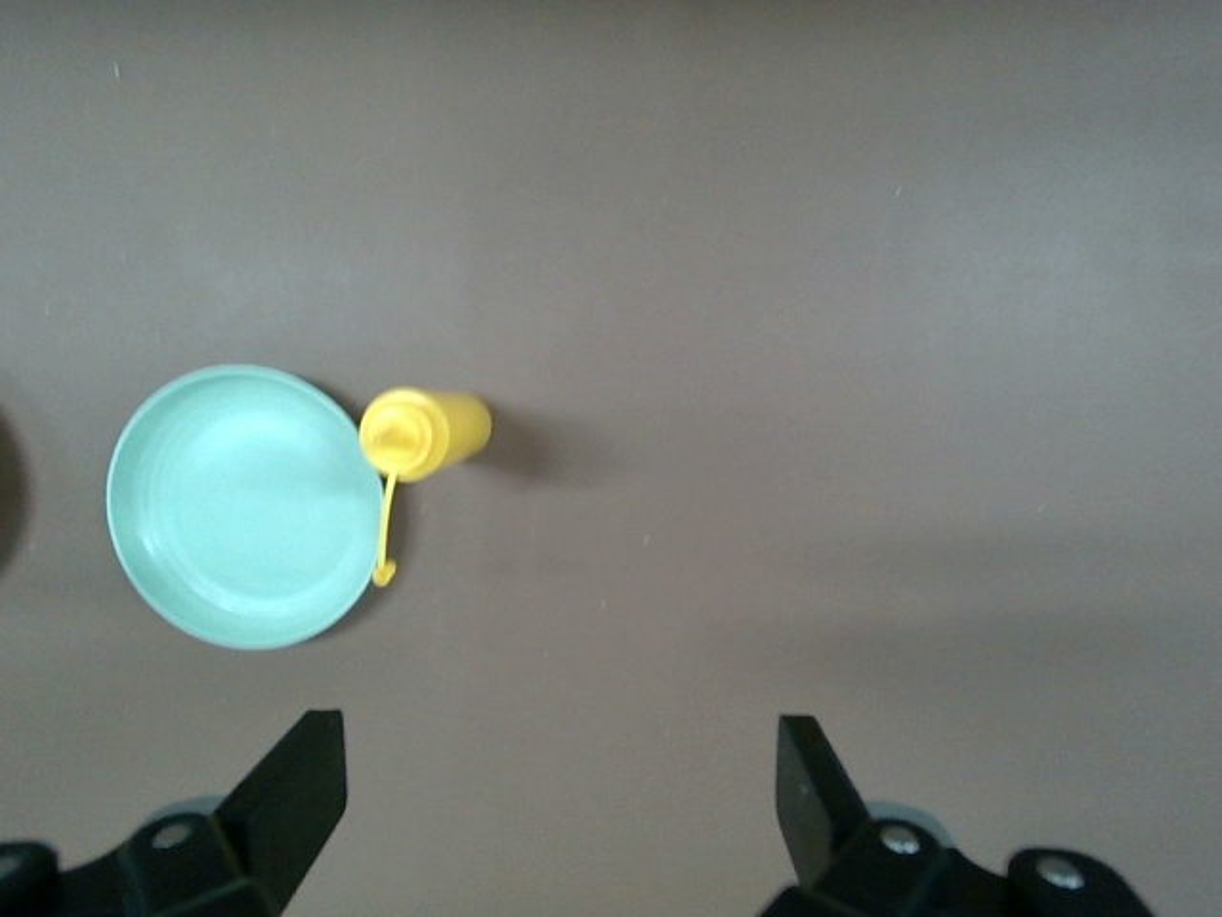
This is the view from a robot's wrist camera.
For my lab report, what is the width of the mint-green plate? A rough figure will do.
7 in.
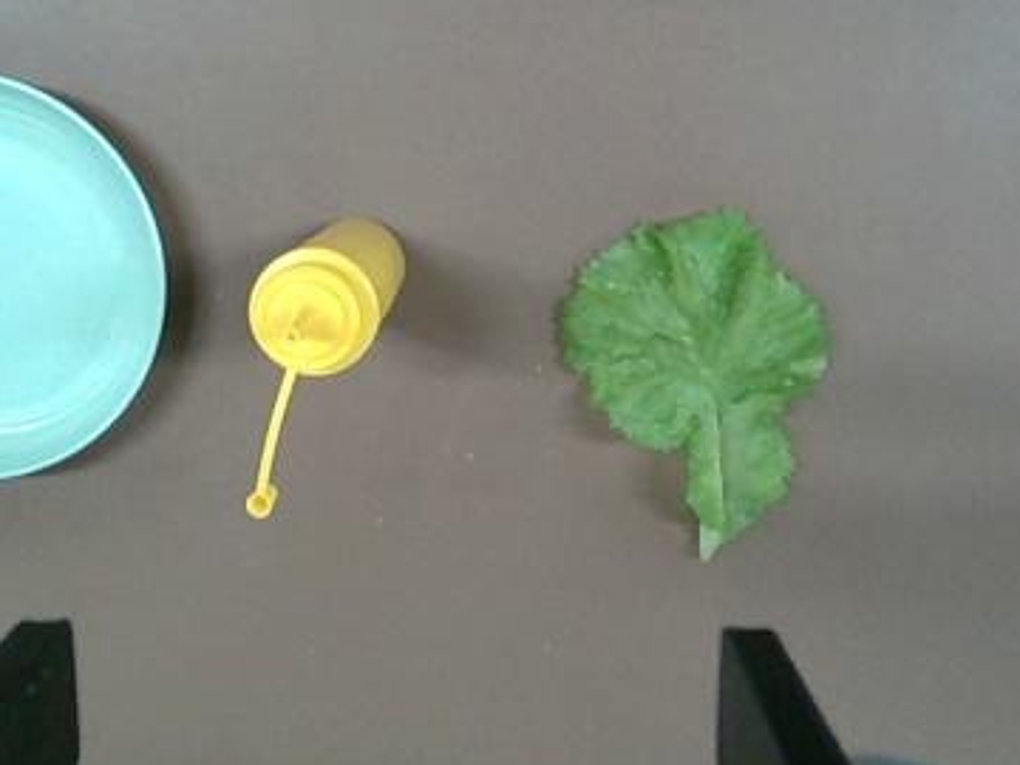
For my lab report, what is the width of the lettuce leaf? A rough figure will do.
4 in.
